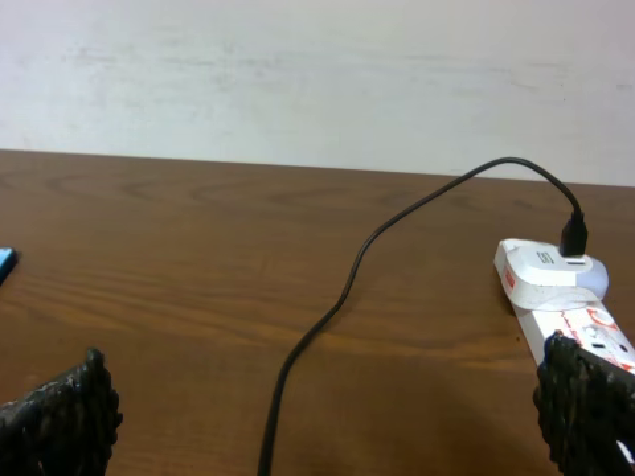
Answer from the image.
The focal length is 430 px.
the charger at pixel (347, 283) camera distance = 39 centimeters
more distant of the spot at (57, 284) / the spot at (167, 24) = The spot at (167, 24)
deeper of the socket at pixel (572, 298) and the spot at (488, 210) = The spot at (488, 210)
